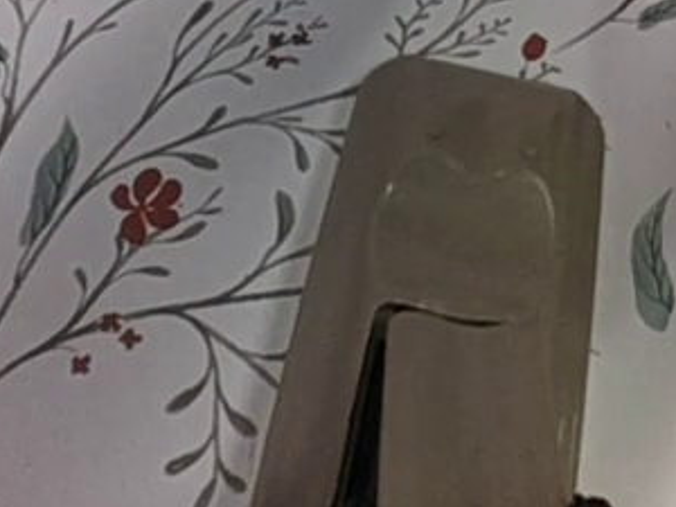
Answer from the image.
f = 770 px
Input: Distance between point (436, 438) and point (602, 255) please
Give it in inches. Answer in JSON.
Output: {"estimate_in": 2.6}
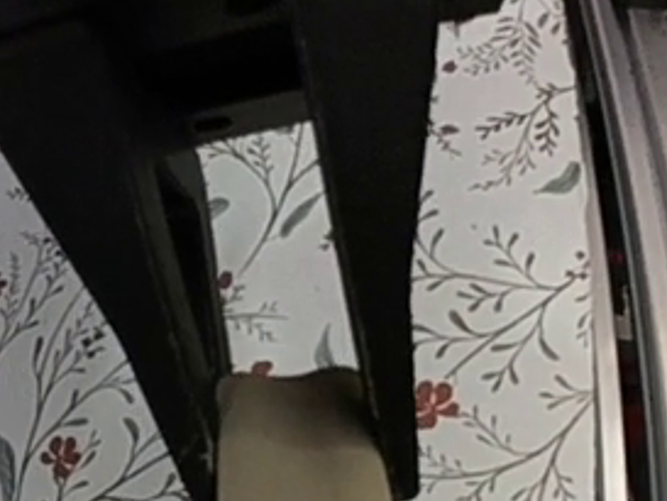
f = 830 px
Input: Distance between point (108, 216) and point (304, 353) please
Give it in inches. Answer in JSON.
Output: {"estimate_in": 7.7}
